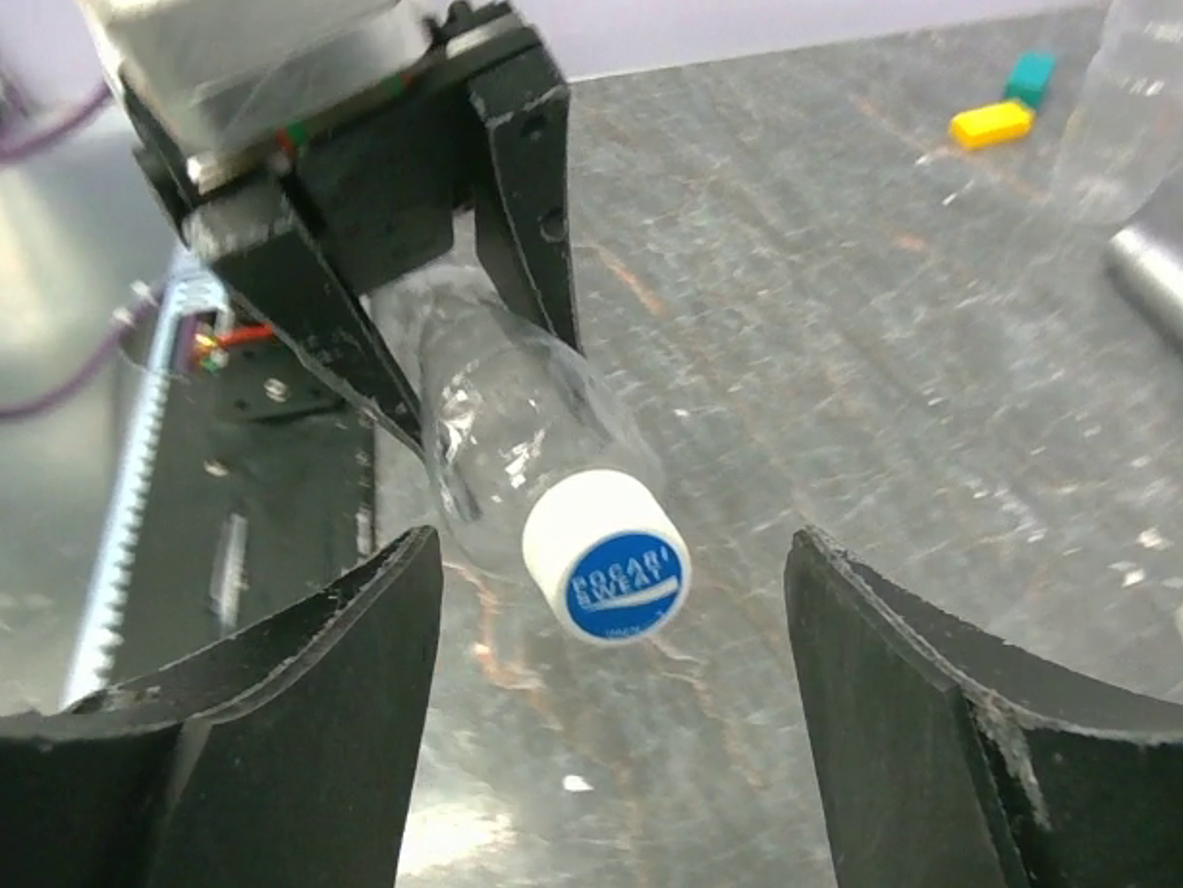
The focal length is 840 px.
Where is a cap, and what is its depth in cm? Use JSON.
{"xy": [606, 555], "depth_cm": 16.0}
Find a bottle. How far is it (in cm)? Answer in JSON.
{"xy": [545, 468], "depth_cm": 18.3}
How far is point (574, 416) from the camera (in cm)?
19.3
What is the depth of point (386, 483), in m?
0.421
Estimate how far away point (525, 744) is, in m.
0.333
